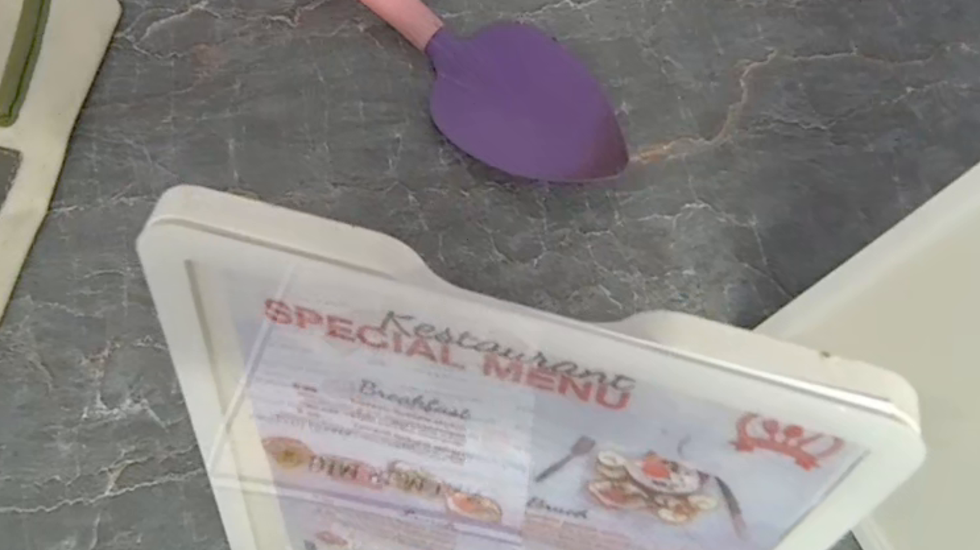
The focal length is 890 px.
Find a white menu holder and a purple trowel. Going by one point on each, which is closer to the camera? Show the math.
White menu holder: pixel (503, 475), depth ≈ 23.1 cm
Purple trowel: pixel (520, 107), depth ≈ 42.8 cm
Comparison: 23.1 < 42.8
Closer to the camera: white menu holder
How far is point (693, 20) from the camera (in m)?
0.458
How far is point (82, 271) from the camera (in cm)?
40.3
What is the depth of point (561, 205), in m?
0.419
